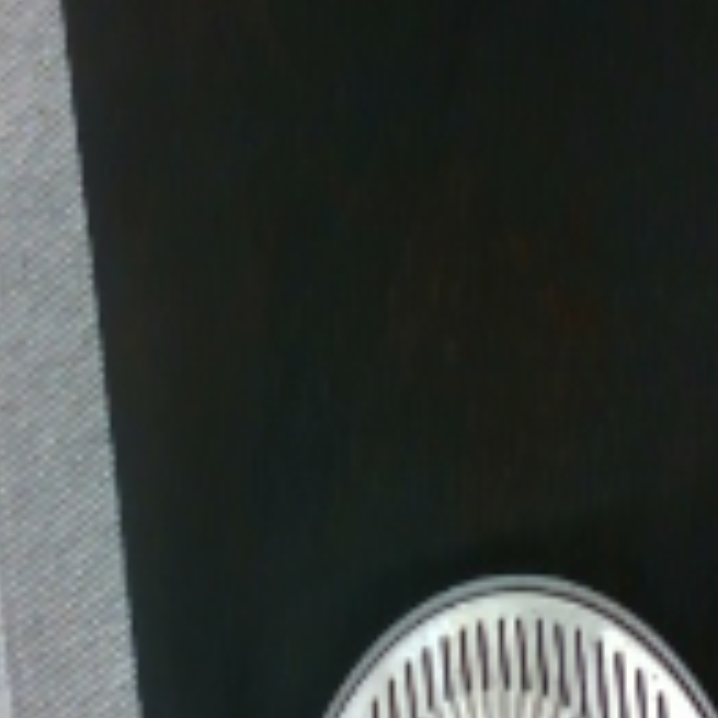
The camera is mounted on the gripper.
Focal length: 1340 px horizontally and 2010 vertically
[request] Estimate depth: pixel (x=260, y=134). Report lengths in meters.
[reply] Maybe 0.441 metres.
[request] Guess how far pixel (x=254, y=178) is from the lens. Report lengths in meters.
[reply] 0.440 metres from the camera.
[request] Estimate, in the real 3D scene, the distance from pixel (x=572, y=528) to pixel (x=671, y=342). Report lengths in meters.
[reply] About 0.051 metres, straight-line.
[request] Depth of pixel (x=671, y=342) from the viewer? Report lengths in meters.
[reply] Looks like 0.432 metres.
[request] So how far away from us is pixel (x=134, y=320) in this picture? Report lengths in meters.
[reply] Maybe 0.439 metres.
